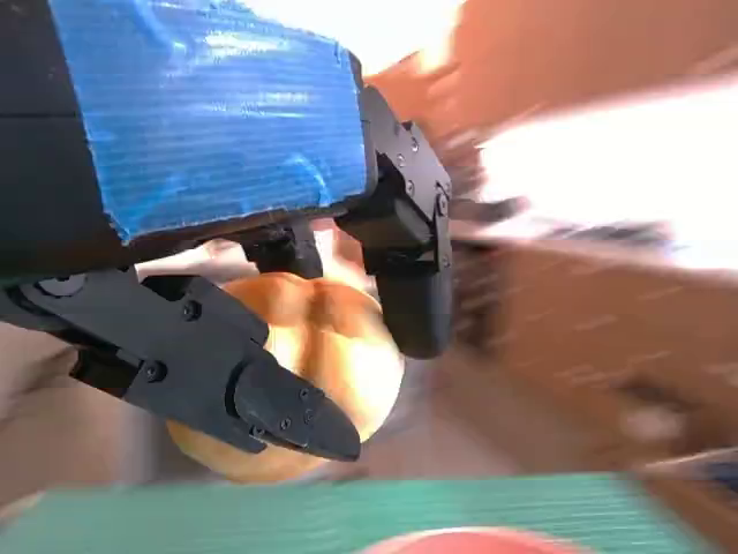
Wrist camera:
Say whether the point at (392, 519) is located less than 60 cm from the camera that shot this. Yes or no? Yes
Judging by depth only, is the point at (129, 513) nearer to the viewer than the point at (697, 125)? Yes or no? Yes
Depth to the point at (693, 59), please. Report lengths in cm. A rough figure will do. 159 cm
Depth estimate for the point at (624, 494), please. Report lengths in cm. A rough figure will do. 49 cm
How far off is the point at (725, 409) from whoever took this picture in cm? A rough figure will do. 150 cm
